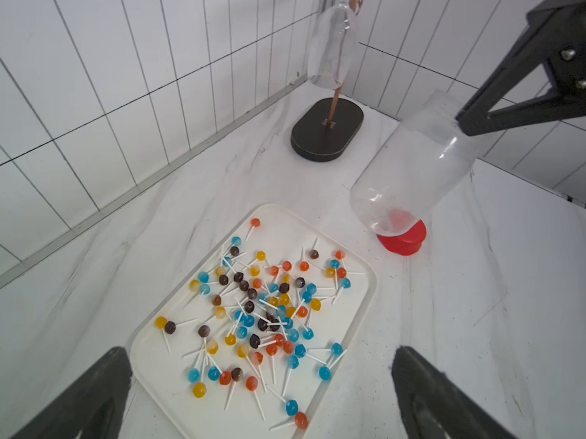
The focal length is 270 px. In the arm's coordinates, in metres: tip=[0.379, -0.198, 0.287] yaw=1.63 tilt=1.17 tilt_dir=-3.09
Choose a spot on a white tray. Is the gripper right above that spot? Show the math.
White tray: pixel (207, 424)
Where the gripper would land: (248, 420)
Gap right in the image ≈ -0.043 m
Gap up in the image ≈ -0.004 m
Image right, in the arm's axes = (cos(yaw), sin(yaw)) = (cos(1.63), sin(1.63)) = (-0.059, 0.998)
Image up, in the arm's axes = (-sin(yaw), cos(yaw)) = (-0.998, -0.059)
Move = gap right · image right + gap up · image up = -0.043 · (-0.059, 0.998) + (-0.004) · (-0.998, -0.059) = (0.007, -0.043) m
Target = tip + move = (0.379, -0.198) + (0.007, -0.043) = (0.386, -0.241) m
Length of the move = √(0.007² + (-0.043)²) = 0.044 m
Lined up (within 0.02 m)? 0.044 ≥ 0.02, so no
